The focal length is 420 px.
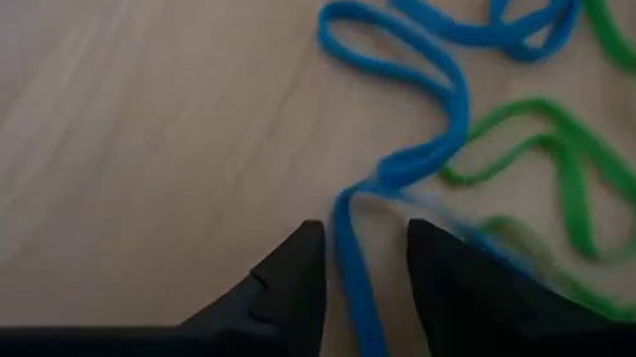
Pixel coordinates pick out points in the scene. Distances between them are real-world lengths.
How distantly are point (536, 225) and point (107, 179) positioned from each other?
11.6 cm

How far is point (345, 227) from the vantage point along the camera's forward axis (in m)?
0.109

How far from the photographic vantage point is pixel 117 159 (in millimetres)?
115

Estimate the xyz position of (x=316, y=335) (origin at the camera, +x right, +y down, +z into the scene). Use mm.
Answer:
(0, 33, 89)

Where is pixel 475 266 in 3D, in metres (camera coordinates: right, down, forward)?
(0.029, 0.016, 0.077)

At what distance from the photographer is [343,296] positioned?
10.7 cm

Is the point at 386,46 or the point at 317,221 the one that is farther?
the point at 386,46

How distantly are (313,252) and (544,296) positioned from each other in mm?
42

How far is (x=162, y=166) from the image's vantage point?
0.114m

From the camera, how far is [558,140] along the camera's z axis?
0.116 m

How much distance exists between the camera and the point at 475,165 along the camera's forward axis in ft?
0.379

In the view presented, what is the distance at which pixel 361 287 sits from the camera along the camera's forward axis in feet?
0.346

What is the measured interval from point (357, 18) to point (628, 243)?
99 mm

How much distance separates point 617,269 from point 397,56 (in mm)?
84

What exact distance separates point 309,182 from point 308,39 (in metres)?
0.043

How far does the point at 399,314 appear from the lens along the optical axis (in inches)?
4.18

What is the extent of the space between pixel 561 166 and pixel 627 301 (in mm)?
39

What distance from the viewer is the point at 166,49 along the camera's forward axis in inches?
4.82

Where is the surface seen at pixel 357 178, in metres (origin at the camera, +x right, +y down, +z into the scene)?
(0.011, 0.000, 0.114)
